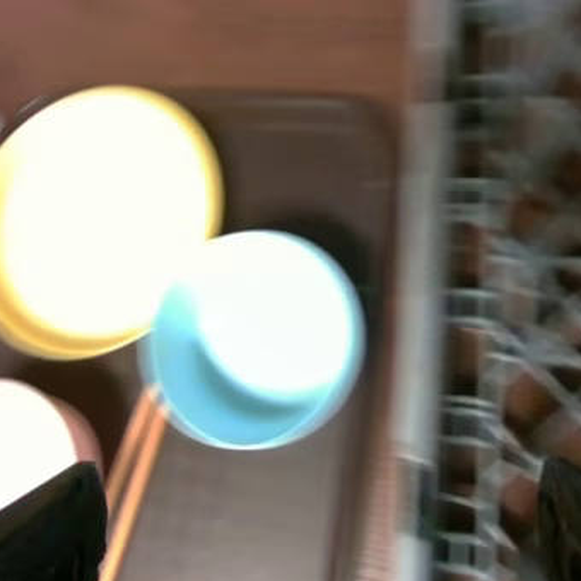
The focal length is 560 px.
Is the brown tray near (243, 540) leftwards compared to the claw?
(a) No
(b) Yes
b
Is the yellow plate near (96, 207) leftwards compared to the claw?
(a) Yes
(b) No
a
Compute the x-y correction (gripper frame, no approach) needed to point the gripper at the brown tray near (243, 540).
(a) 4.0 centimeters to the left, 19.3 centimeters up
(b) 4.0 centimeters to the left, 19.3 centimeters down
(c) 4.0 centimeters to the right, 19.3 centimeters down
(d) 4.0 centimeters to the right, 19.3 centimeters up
b
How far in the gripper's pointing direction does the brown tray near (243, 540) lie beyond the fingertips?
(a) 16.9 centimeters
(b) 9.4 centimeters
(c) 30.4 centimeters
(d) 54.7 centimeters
a
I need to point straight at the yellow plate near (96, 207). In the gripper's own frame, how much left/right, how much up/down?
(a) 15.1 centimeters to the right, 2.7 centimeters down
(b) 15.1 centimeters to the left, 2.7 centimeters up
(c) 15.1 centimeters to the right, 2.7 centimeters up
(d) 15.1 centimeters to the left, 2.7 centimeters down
d
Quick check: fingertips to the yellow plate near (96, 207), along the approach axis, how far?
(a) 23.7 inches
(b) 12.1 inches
b
